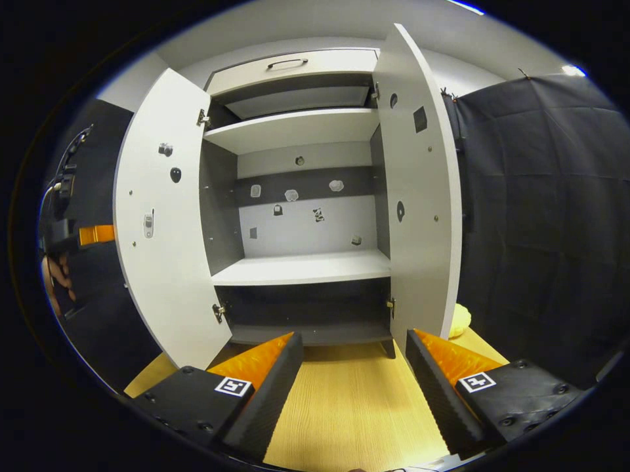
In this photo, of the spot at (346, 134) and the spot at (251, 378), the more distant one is the spot at (346, 134).
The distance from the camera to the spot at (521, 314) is 0.548 meters.
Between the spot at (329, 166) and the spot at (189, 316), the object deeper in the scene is the spot at (329, 166).
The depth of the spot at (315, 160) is 0.686 meters.
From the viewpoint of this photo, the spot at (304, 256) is 0.684 meters away.
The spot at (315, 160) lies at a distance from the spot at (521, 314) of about 1.198 meters.
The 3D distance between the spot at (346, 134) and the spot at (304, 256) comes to 0.475 meters.
